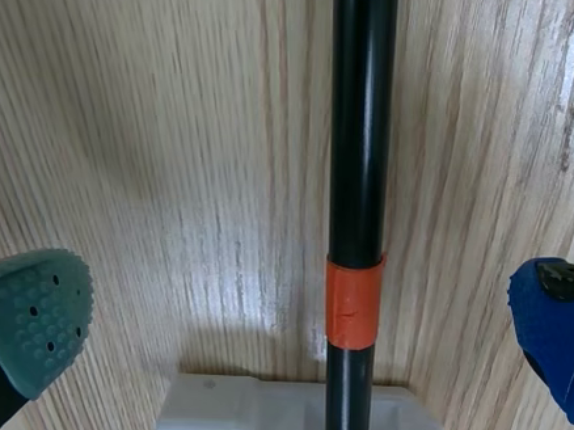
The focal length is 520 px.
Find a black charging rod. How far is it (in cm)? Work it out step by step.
Location: (359, 143)
Endpoints: (328, 252), (382, 253)
Apparent size = sqrt((382 - 328)^2 + (253 - 252)^2) = 54 px
Real size: about 1.1 cm
Depth = focal length * real size / apparent size = 520 * 1.1 / 54 = 10.6 cm
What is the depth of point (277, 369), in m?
0.162
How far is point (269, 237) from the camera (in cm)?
13.6
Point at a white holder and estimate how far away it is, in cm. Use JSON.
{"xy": [215, 425], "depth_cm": 14.2}
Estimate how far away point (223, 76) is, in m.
0.114
